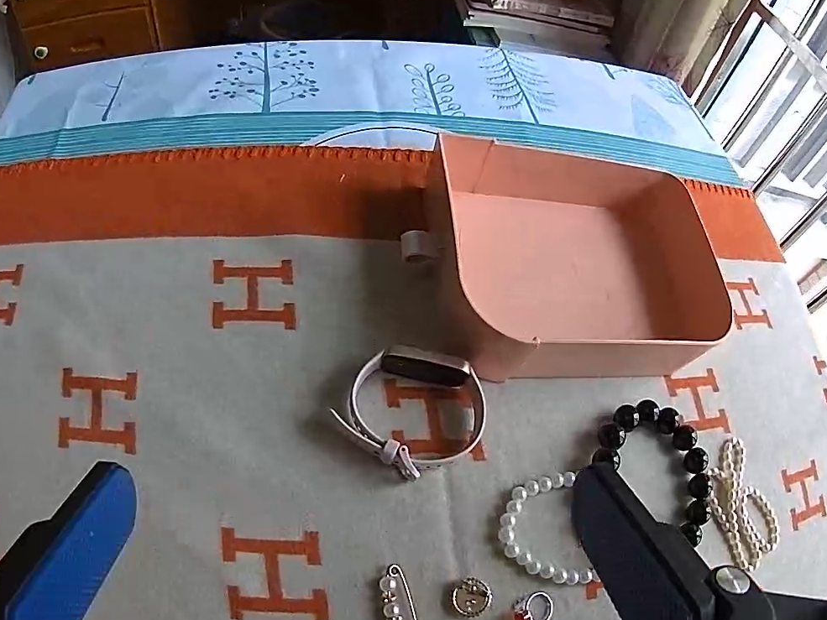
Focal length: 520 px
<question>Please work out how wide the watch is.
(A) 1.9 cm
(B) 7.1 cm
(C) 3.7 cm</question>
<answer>B</answer>
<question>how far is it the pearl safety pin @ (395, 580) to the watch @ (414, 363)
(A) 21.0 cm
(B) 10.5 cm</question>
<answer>B</answer>
